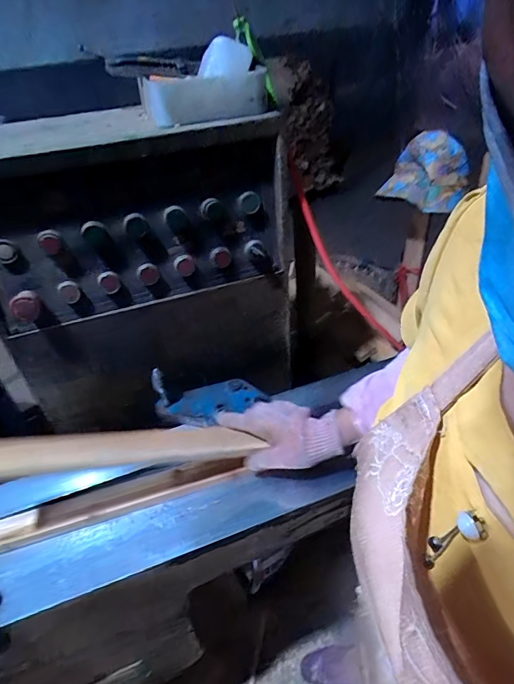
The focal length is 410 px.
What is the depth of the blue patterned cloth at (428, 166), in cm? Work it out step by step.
Endpoints: (453, 137), (410, 204)
Real span ≈ 20.4 cm
Span in the image = √((453 − 410)² + (204 − 137)²) = 80 px
Depth = focal length × real span ÷ span in the image = 410 × 20.4 ÷ 80 = 104.5 cm
